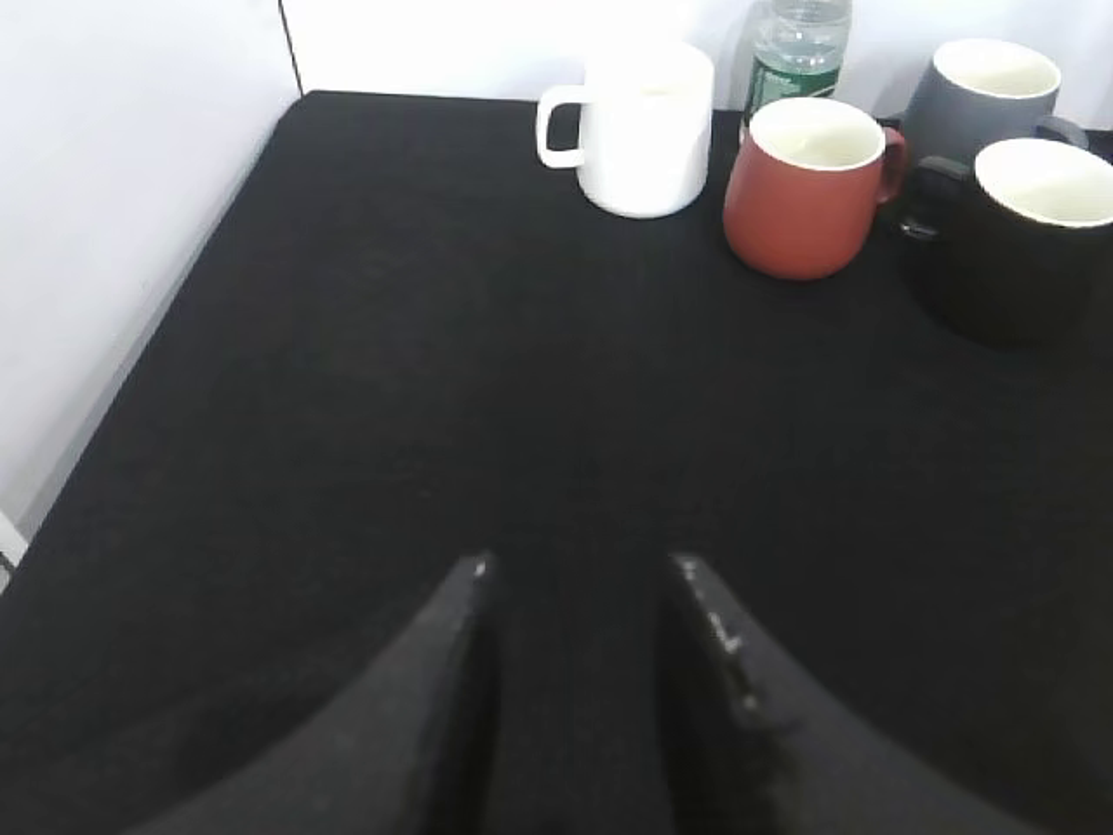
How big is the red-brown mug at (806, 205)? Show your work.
Physical size ≈ 10.9 cm
Opposite edges: (781, 277), (842, 103)
Apparent size = √((842 − 781)² + (277 − 103)²) = 184 px
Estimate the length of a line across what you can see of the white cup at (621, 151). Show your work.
Physical size ≈ 11.1 cm
Opposite edges: (619, 212), (627, 49)
Apparent size = √((627 − 619)² + (212 − 49)²) = 163 px
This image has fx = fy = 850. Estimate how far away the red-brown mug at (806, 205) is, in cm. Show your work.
Depth = focal length × physical size / apparent size = 850 × 10.9 / 184 = 50.4 cm
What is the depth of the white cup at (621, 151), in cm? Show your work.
Depth = focal length × physical size / apparent size = 850 × 11.1 / 163 = 57.9 cm
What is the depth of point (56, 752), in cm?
32.1
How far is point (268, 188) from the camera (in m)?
0.579
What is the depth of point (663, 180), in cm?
55.0
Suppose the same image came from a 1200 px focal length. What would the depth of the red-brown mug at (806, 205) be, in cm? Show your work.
Depth = focal length × physical size / apparent size = 1200 × 10.9 / 184 = 71.1 cm
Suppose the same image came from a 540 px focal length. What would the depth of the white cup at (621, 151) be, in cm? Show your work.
Depth = focal length × physical size / apparent size = 540 × 11.1 / 163 = 36.8 cm
